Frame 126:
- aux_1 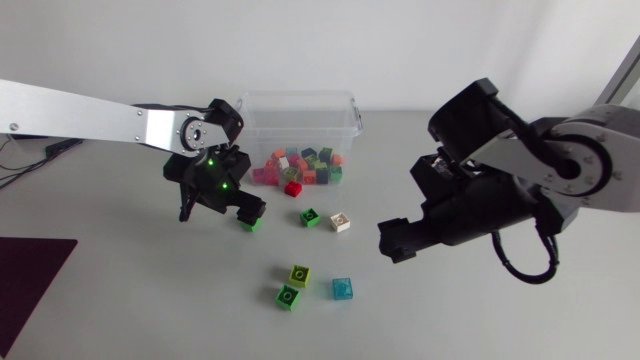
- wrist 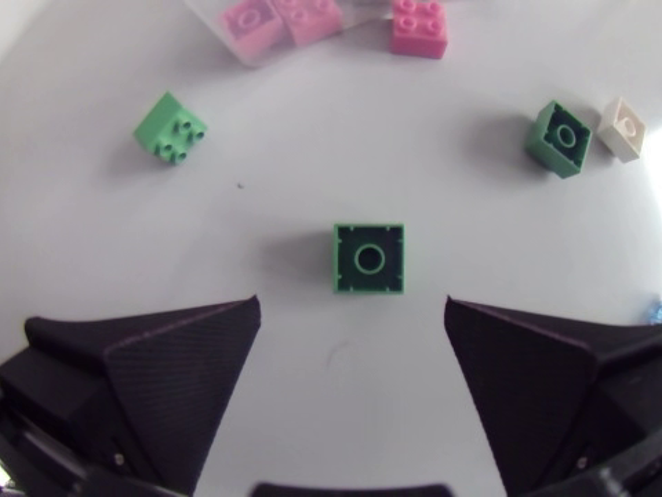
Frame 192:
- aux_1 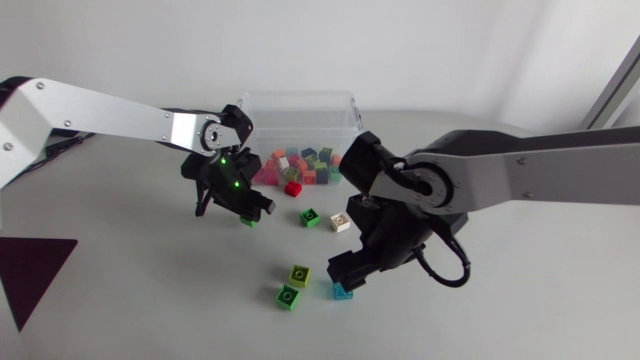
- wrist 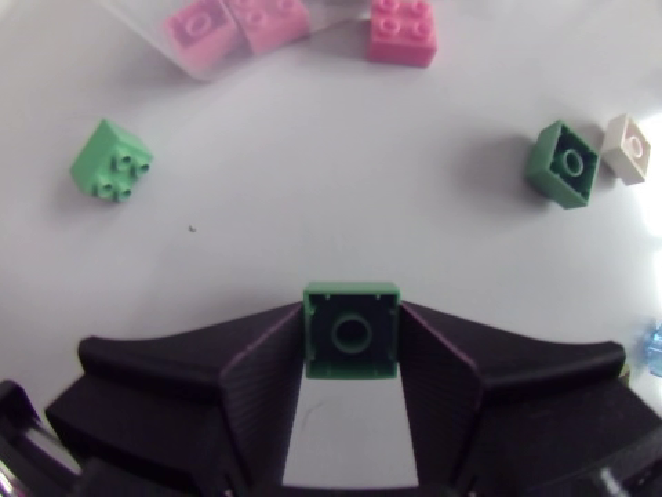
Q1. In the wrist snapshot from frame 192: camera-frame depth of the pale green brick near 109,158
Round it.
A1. Looks like 4 inches.

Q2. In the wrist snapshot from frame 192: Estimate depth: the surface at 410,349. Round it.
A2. I'd estimate 3 inches.

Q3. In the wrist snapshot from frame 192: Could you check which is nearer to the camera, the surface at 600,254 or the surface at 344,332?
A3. Closer: the surface at 344,332

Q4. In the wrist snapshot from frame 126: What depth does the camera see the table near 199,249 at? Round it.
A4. Around 7 inches.

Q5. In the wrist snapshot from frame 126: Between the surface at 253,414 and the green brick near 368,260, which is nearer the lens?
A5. The closer one is the green brick near 368,260.

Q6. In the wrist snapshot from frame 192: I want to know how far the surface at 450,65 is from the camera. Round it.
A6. That's 5 inches.

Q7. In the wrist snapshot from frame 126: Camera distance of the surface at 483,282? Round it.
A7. Looks like 6 inches.

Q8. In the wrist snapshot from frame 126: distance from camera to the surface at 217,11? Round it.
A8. The surface at 217,11 sits about 4 inches away.

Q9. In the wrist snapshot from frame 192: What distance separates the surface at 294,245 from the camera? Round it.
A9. 5 inches, roughly.

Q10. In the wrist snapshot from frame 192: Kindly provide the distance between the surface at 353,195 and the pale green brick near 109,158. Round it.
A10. I get 4 inches.

